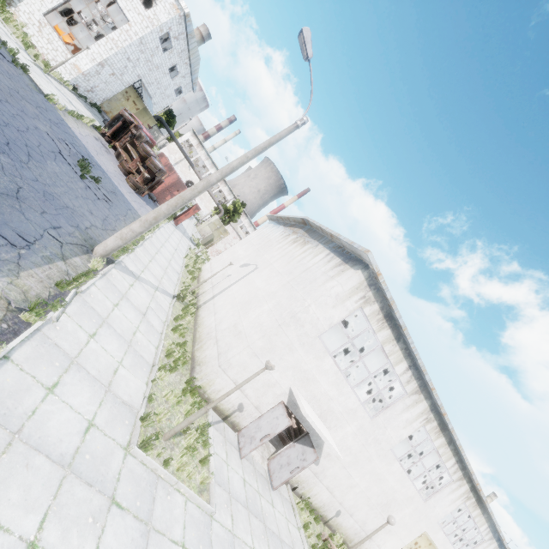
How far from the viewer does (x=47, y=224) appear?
321 inches

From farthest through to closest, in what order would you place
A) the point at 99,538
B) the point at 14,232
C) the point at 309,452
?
the point at 309,452 → the point at 14,232 → the point at 99,538

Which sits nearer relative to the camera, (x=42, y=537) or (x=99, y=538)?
(x=42, y=537)

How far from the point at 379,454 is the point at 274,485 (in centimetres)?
579

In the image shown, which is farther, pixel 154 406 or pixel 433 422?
pixel 433 422

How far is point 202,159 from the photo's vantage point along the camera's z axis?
6197cm

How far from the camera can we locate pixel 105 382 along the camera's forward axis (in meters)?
6.41

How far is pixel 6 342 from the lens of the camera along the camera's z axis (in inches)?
191

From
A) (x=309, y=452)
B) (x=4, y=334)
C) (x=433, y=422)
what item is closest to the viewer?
(x=4, y=334)

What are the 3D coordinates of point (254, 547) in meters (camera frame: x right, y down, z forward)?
(-0.56, 7.66, 7.69)

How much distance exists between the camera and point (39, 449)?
430cm

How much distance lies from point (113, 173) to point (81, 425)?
17.9 meters

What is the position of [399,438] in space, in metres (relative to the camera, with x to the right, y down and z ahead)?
(6.16, 8.11, 13.55)

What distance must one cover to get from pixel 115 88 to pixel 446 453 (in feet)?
127

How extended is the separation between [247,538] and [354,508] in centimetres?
950

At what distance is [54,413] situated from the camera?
4875mm

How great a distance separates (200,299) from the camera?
1744 centimetres

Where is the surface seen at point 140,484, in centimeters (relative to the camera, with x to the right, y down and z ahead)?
(-273, 427, 559)

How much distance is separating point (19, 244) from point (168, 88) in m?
35.7

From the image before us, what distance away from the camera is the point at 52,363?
5.46 m

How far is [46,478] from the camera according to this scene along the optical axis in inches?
164

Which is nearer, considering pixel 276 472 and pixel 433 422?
pixel 276 472

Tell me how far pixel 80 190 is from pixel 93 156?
6.61m
